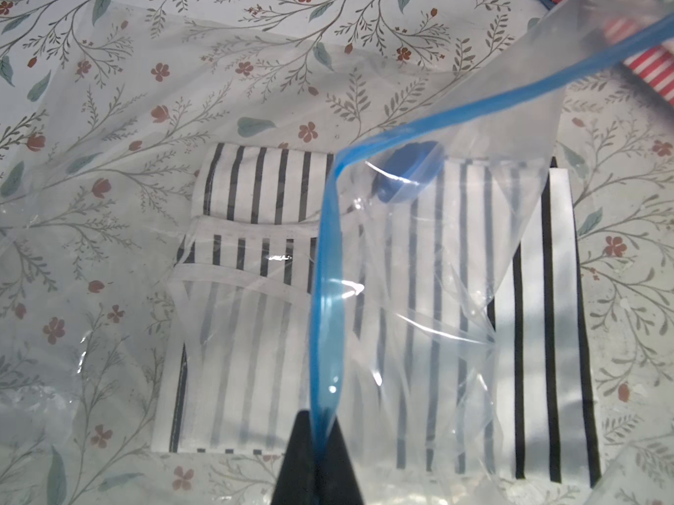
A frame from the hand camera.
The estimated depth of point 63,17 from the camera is 28.3 centimetres.
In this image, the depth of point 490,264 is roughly 23.9 centimetres.
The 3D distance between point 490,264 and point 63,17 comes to 42.2 centimetres.
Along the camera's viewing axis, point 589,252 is 25.5 centimetres out.
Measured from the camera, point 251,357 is 22.9 centimetres away.
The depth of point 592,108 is 27.9 centimetres.
